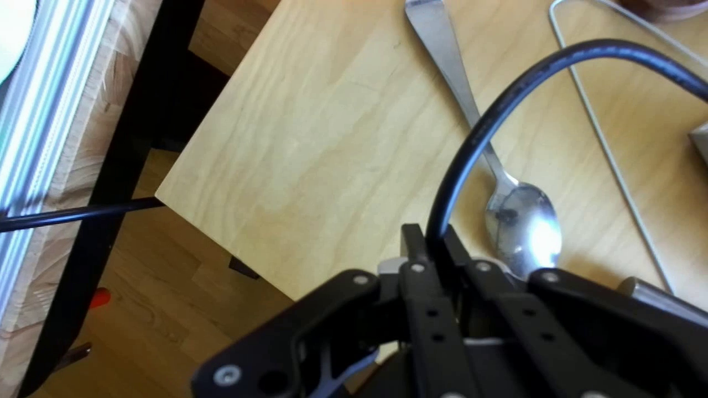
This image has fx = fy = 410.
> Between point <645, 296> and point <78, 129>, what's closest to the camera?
Point <645, 296>.
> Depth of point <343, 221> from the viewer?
Approximately 0.264 meters.
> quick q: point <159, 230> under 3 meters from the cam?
Yes.
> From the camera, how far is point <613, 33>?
Approximately 0.242 meters.
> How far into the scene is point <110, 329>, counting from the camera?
Approximately 1.128 meters.
